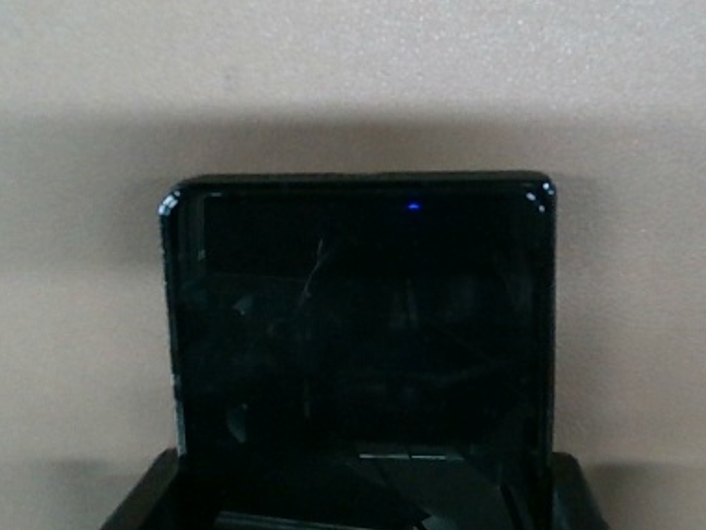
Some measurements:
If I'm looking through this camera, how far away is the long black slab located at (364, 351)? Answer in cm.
Approx. 13.2 cm.
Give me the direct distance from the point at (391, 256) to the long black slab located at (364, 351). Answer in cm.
Approx. 1.8 cm.
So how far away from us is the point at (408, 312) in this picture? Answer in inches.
Approx. 5.1 in.
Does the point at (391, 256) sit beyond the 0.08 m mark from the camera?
Yes.
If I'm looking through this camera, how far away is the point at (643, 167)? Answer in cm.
Approx. 13.0 cm.
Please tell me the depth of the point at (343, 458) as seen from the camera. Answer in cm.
Approx. 13.7 cm.
